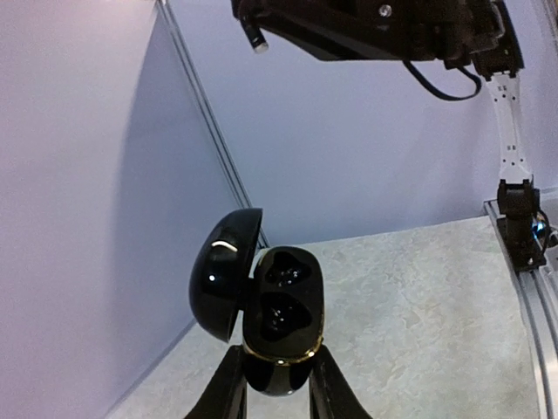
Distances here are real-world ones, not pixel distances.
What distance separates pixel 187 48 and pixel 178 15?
0.420 feet

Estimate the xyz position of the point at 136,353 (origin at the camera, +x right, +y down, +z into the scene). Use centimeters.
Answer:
(-32.1, 33.9, 57.2)

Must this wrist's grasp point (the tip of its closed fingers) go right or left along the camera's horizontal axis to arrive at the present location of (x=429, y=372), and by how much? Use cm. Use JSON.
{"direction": "right", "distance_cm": 21.8}

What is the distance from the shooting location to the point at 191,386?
0.484 meters

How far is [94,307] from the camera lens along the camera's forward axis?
0.520 metres

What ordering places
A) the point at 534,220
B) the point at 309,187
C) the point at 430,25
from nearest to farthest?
the point at 430,25 < the point at 534,220 < the point at 309,187

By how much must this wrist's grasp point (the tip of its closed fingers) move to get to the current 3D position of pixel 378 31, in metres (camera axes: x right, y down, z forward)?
(0.047, -0.133, 0.024)

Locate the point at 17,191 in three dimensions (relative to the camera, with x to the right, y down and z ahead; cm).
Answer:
(-49.8, -2.7, 42.2)

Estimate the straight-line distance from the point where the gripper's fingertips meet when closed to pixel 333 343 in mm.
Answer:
441

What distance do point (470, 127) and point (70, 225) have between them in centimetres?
94.4

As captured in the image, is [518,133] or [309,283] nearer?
[309,283]

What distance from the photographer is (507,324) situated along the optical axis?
0.336 meters

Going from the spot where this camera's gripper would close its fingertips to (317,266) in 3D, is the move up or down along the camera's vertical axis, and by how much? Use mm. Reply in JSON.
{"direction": "up", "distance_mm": 32}

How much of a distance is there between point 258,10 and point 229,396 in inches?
5.23

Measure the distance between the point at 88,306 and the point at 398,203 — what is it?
811 millimetres

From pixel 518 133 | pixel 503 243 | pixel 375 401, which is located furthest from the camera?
pixel 503 243

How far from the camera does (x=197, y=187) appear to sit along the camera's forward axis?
0.848 metres

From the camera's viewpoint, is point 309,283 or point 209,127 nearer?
point 309,283

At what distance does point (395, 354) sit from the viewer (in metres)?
0.399

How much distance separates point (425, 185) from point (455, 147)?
0.133m

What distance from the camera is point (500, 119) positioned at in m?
0.397

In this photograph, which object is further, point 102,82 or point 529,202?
point 102,82

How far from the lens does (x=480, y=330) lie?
35.7cm

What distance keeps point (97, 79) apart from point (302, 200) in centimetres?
68.1

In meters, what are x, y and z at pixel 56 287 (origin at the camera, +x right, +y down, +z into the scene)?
(-0.433, 0.161, 0.459)

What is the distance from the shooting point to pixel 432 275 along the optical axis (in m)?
0.531

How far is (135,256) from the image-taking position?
25.06 inches
